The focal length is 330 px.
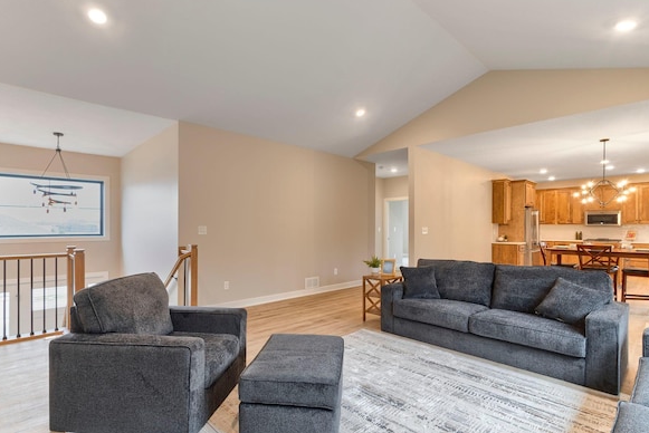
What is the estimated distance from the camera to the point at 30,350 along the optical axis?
302 centimetres

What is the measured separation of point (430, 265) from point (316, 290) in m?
2.61

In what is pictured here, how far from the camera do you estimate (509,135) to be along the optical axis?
200 inches

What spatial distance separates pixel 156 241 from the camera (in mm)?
4938

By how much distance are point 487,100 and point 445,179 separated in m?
1.67

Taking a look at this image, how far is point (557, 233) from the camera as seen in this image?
30.5 ft

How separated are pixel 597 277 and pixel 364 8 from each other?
3308mm

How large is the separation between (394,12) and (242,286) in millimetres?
4025

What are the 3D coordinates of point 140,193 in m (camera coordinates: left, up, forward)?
(3.16, 0.39, 5.53)

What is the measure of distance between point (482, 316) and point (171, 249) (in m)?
3.91

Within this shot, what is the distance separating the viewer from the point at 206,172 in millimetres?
4627

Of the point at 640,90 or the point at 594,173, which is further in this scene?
the point at 594,173

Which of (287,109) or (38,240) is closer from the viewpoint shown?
(287,109)

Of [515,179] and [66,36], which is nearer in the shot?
[66,36]

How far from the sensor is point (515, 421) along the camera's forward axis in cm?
207

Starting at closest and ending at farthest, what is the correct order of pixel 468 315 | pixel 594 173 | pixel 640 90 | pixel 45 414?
pixel 45 414 → pixel 468 315 → pixel 640 90 → pixel 594 173

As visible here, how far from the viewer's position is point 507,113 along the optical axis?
4722mm

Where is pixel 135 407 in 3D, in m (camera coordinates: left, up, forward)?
(1.04, -1.06, 1.76)

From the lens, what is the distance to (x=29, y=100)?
370cm

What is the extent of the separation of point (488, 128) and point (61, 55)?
520cm

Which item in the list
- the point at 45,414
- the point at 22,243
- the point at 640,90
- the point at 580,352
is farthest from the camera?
the point at 22,243

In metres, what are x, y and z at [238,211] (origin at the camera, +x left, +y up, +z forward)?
(1.31, 0.07, 4.96)

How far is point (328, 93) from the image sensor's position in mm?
4478
